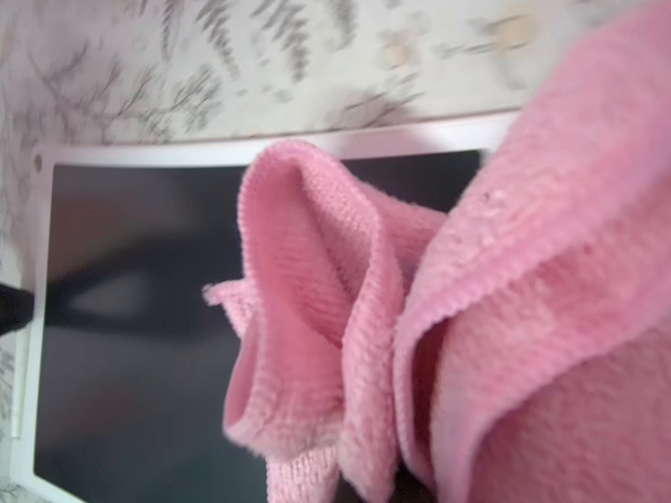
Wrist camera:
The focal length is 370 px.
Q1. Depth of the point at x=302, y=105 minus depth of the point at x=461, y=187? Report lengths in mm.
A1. 28 millimeters

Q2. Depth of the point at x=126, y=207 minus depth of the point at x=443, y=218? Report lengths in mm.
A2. 75 millimeters

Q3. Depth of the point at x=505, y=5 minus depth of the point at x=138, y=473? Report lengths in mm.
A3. -73 millimeters

